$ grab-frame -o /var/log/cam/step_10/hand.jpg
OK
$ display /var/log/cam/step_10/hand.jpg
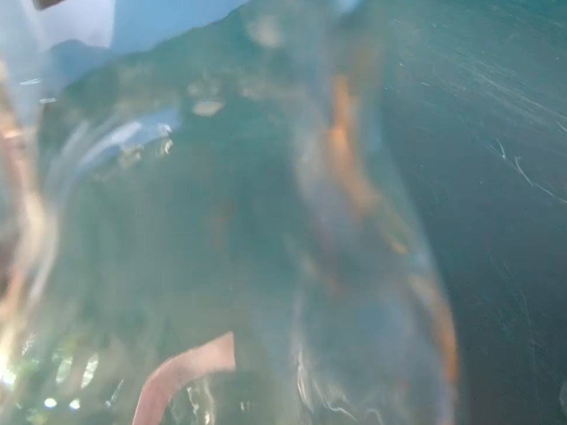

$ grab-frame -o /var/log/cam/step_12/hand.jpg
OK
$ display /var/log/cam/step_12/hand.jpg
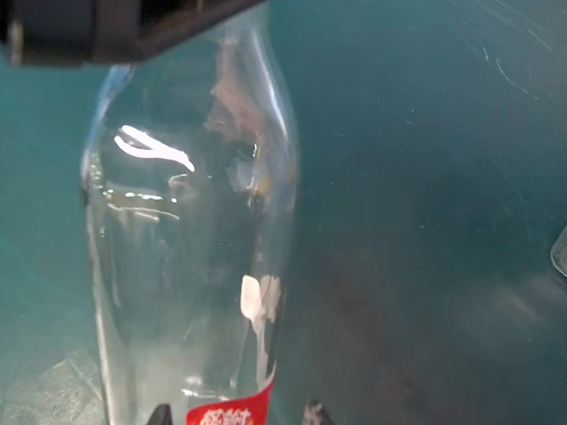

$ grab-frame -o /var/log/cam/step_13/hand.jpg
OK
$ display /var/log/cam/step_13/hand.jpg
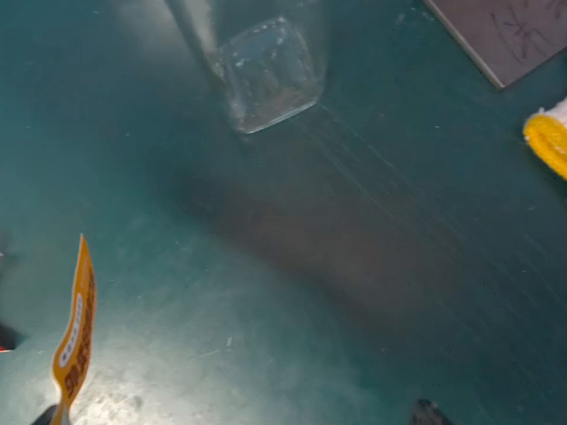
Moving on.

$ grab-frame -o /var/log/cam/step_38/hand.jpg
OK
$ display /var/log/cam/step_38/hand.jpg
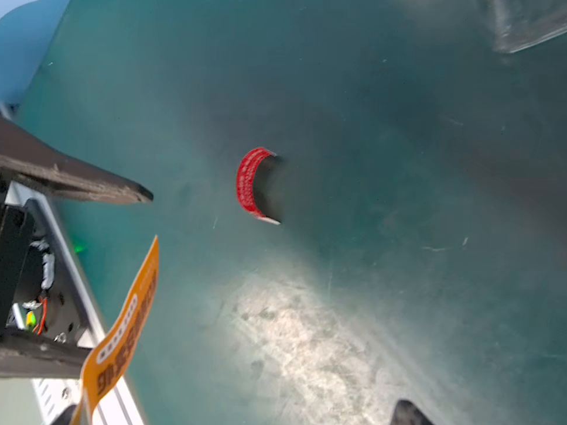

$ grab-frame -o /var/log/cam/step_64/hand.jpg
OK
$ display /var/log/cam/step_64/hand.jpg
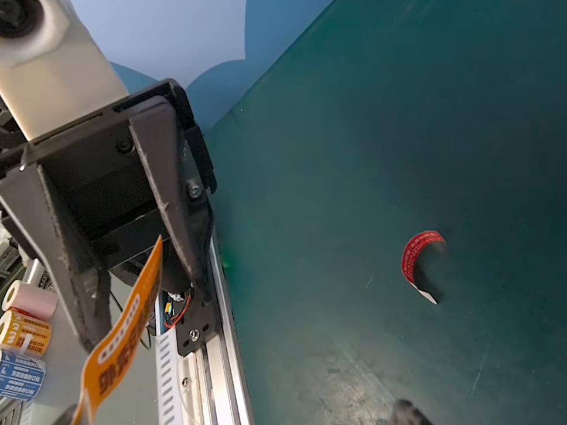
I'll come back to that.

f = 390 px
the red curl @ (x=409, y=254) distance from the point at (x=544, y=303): 10 cm
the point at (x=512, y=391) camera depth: 28 cm
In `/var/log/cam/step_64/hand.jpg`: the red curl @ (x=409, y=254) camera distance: 36 cm
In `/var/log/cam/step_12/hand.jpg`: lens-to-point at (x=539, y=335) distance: 26 cm
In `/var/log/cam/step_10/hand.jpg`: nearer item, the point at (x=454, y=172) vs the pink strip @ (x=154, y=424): the pink strip @ (x=154, y=424)
